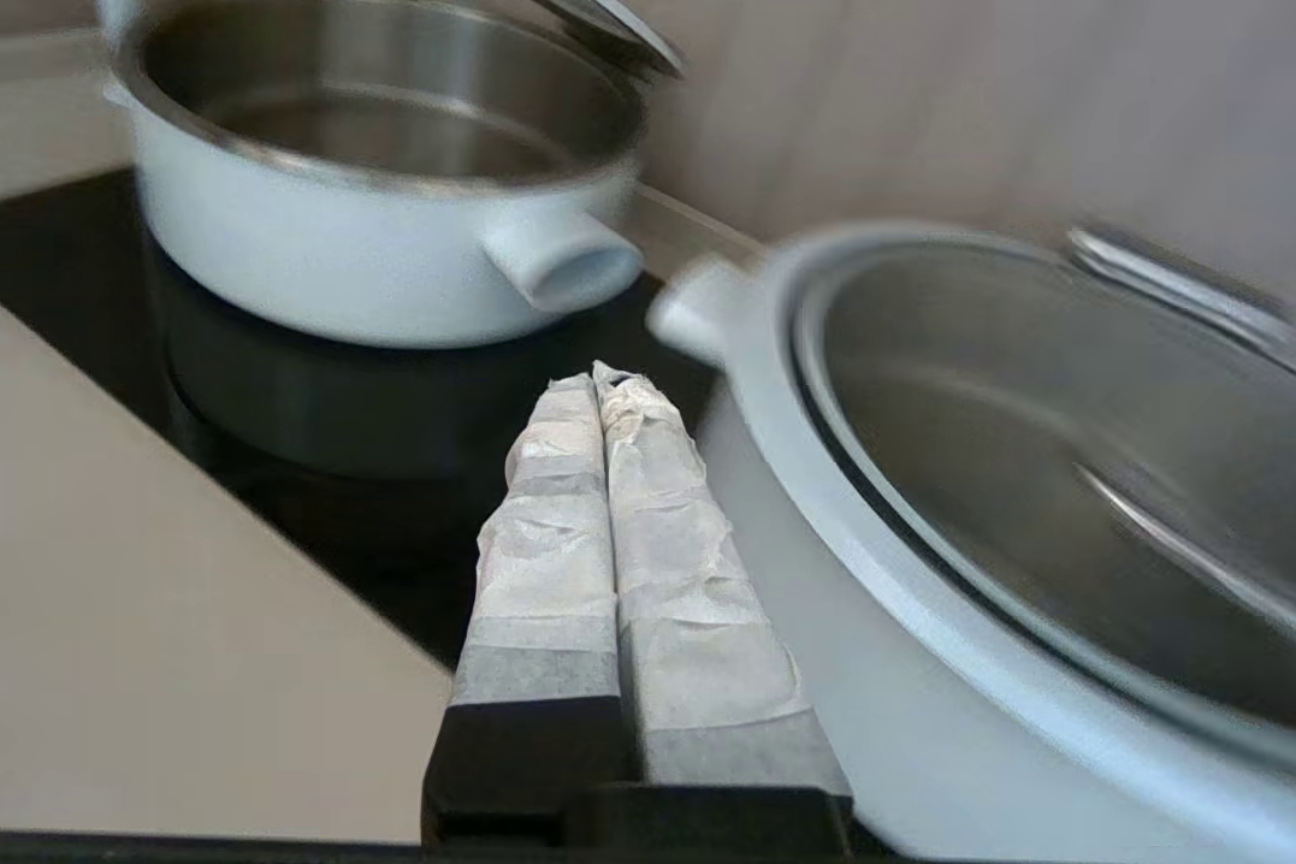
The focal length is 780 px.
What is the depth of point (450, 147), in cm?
60.9
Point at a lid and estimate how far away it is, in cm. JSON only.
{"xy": [1059, 422], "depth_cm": 41.4}
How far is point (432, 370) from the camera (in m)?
0.454
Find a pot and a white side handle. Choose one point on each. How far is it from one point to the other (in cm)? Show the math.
Pot: pixel (391, 140), depth: about 60.4 cm
White side handle: pixel (567, 260), depth: about 41.4 cm
Offset in the image plane: about 19.0 cm
Depth offset = 60.4 - 41.4 = 19.0 cm
Distance = sqrt(offset in the image plane^2 + depth offset^2) = sqrt(19.0^2 + 19.0^2) = 26.9 cm
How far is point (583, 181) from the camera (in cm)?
42.3
